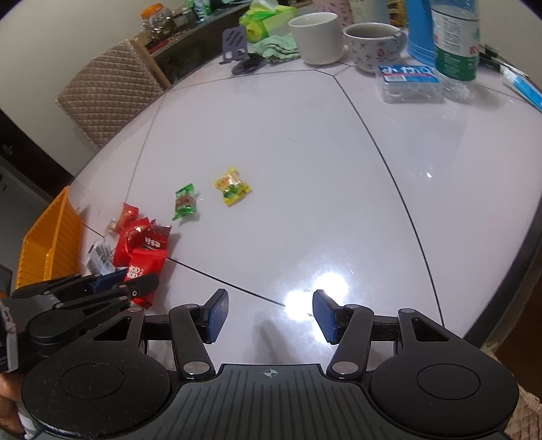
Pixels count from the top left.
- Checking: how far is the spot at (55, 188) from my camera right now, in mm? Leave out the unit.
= 2203
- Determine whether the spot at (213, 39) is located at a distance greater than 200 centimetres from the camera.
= Nope.
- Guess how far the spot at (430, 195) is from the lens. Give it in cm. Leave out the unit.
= 21
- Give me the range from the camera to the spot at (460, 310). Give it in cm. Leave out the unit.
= 16
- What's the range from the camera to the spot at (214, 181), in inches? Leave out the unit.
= 12
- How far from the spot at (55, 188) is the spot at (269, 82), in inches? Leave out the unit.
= 126
